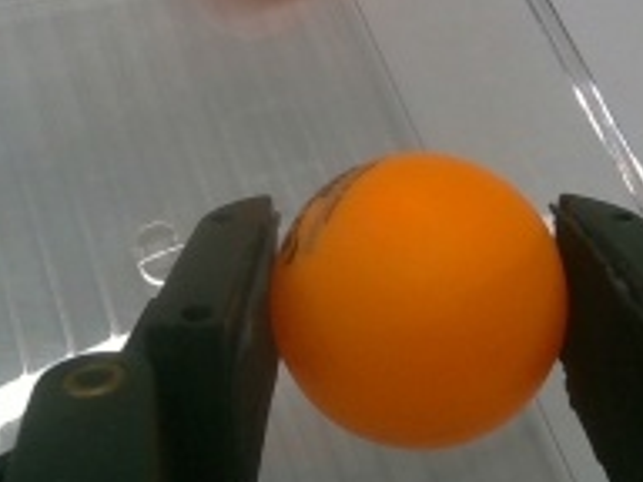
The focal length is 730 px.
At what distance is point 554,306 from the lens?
3.48 inches

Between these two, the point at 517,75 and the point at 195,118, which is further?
the point at 517,75

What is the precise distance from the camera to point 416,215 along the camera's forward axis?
0.09m

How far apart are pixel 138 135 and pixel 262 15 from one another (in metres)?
0.05

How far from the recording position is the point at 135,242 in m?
0.18

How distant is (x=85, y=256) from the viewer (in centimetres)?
18.1

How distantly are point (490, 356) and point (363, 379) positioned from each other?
0.049ft

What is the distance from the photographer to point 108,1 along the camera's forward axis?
20.2 cm

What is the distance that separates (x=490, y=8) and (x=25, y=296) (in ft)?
0.52

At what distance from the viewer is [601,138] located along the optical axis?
0.709 feet

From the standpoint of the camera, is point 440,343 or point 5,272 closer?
point 440,343

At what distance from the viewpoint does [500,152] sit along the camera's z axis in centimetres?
20.9

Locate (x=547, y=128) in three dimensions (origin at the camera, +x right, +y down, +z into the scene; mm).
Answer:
(68, -34, 214)

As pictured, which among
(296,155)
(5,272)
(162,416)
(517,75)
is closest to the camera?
(162,416)

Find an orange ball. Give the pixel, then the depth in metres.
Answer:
(416, 299), 0.082 metres

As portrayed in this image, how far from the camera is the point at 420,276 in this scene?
0.08 m

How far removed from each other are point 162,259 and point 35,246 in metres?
0.03

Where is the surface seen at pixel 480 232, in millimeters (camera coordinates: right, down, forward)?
(19, -1, 84)
